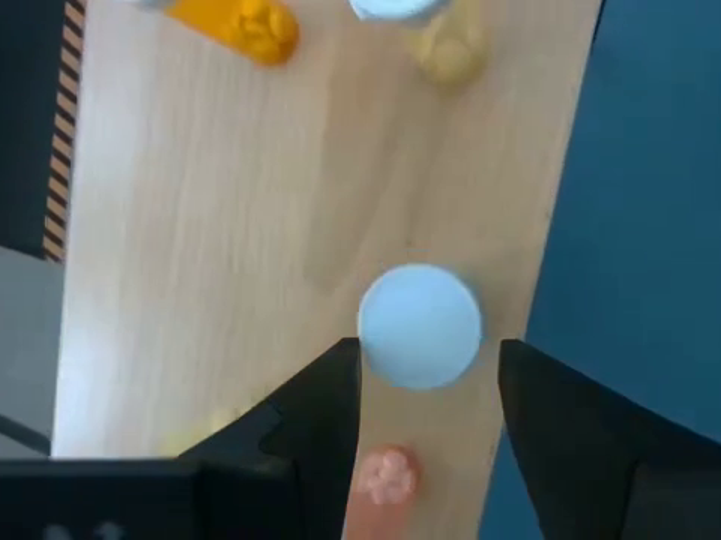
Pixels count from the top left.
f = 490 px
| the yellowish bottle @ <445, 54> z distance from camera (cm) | 14.3 |
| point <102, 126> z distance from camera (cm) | 20.4 |
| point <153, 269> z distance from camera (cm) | 20.2 |
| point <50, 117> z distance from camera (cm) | 150.1 |
